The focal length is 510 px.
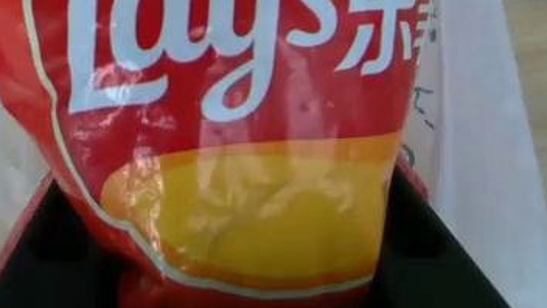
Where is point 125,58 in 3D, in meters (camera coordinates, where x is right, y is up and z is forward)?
(-0.018, 0.012, 0.060)

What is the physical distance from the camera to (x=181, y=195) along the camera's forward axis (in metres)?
0.066

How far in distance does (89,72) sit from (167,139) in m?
0.013

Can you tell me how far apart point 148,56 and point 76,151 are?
16 millimetres

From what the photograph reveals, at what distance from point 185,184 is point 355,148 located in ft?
0.078

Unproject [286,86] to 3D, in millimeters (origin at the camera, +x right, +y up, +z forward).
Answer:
(1, 9, 66)

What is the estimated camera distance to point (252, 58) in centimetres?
6.4

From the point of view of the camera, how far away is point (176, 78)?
0.204 feet

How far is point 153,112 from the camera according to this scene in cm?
6.3

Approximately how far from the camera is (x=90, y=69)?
60mm

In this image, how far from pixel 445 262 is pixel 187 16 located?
55mm

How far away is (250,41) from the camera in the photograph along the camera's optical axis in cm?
6.3

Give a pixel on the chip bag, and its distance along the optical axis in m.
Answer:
(232, 80), 0.064 m

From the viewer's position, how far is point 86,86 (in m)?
0.061

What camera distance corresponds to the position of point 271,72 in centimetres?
6.5
